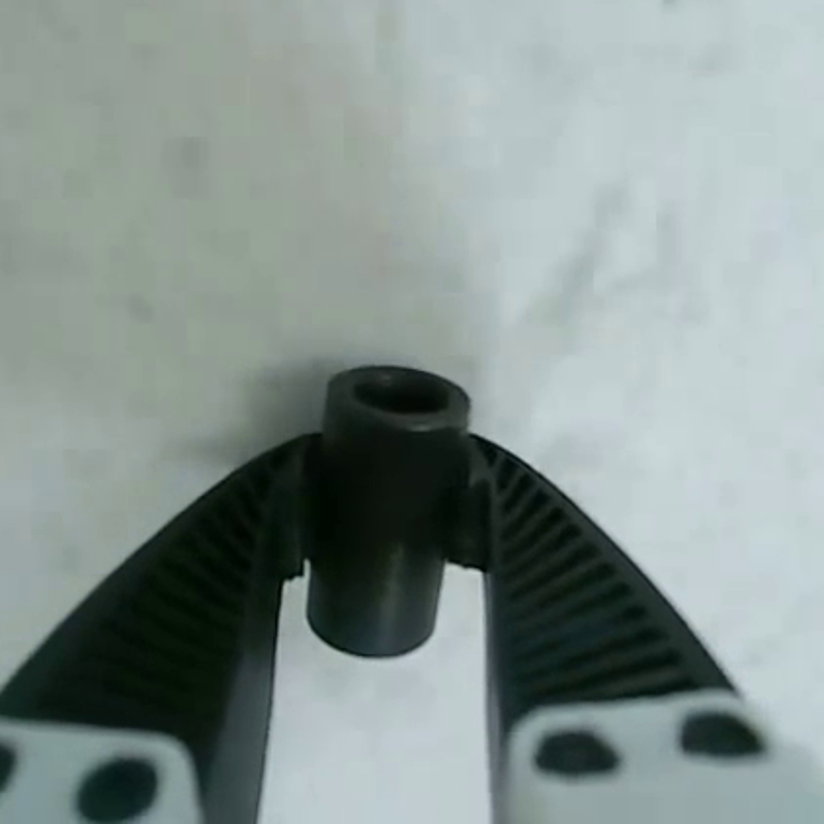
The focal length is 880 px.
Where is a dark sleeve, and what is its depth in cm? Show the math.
Position in the image: (393, 524)
Opposite edges: (371, 657), (402, 368)
Apparent size = √((402 - 371)² + (657 - 368)²) = 291 px
Actual size ≈ 4.2 cm
Distance from the camera = focal length × actual size / apparent size = 880 × 4.2 / 291 = 12.7 cm
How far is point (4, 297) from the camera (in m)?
0.132
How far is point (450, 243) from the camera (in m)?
0.130
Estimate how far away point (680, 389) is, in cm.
14.1
